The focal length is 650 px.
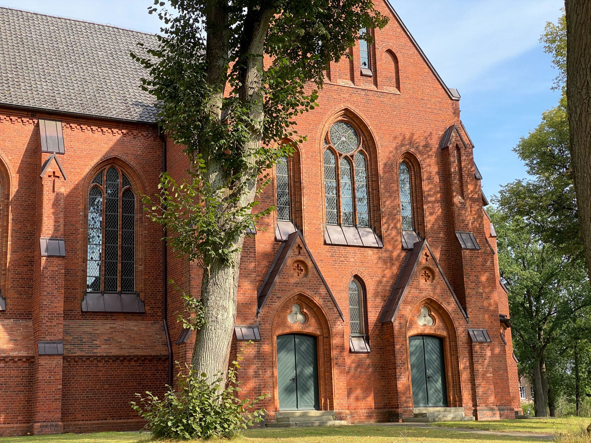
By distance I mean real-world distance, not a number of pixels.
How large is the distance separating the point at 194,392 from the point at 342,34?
354 inches

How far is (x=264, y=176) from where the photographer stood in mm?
12297

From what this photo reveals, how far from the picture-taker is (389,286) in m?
19.8

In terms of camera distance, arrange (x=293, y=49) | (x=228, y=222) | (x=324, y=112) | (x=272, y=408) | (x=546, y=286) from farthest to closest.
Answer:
1. (x=546, y=286)
2. (x=324, y=112)
3. (x=272, y=408)
4. (x=293, y=49)
5. (x=228, y=222)

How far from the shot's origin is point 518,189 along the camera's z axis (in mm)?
23438

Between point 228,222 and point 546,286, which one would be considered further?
point 546,286

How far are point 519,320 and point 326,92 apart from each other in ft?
76.8

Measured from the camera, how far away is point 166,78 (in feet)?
40.3

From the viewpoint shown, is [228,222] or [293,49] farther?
[293,49]

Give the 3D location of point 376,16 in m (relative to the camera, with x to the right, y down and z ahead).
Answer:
(2.02, -5.10, 16.12)

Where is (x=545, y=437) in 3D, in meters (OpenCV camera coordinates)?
(4.96, 4.29, 12.88)

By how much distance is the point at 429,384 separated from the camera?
1941 centimetres

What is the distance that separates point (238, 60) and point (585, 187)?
28.0 ft

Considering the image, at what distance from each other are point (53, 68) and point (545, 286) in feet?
96.7

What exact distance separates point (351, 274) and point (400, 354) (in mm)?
2713

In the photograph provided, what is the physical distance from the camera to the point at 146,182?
66.8 feet

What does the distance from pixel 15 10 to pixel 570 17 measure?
22.1 metres

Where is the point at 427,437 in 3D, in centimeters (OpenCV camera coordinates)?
(258, 422, 1268)

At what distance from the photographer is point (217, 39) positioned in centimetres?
1241

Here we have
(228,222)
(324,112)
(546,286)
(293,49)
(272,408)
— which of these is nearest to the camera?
(228,222)

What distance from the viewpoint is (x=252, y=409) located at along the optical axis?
16.4m

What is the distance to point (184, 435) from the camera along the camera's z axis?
10.1 meters

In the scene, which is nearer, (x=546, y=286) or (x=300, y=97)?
(x=300, y=97)
